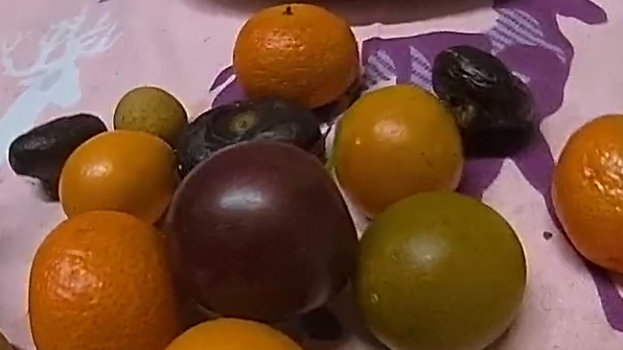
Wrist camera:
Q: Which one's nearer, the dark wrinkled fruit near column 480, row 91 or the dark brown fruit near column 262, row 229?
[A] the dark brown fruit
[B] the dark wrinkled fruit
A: A
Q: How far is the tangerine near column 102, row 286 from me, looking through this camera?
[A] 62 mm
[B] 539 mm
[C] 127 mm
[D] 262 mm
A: C
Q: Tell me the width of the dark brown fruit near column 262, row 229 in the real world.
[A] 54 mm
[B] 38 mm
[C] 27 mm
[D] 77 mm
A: B
